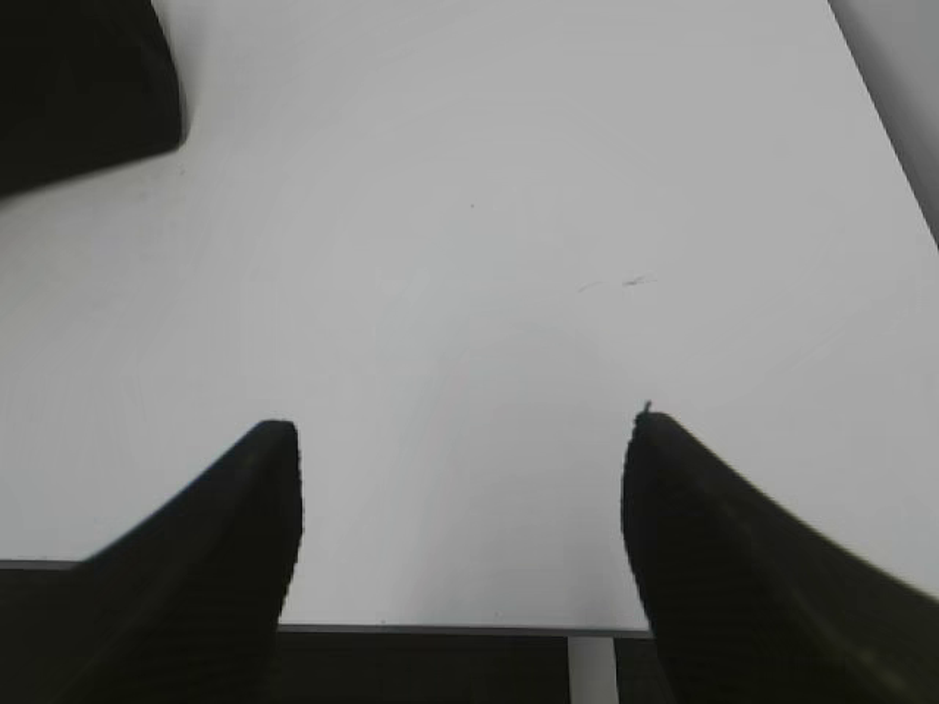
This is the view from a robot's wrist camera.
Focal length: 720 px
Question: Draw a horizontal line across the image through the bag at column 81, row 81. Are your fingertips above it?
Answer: No

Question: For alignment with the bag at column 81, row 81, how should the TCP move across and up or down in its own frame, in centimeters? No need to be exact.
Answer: Left 16 centimeters / up 4 centimeters

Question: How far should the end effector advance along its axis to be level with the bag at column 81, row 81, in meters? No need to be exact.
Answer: Roughly 0.23 meters

